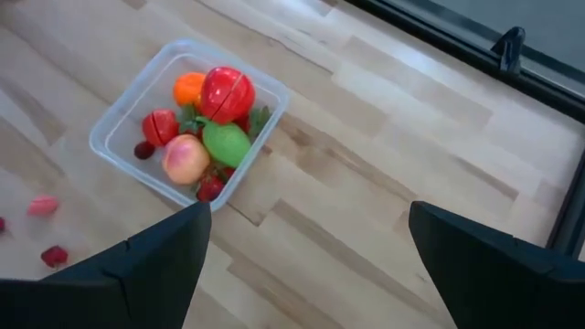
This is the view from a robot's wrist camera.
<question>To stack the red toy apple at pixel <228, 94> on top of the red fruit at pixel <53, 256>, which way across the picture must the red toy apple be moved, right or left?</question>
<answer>Left.</answer>
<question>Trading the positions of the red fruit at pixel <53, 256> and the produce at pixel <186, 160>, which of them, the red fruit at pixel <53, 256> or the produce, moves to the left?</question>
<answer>The produce.</answer>
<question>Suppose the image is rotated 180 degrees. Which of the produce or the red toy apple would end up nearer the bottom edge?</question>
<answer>The red toy apple.</answer>
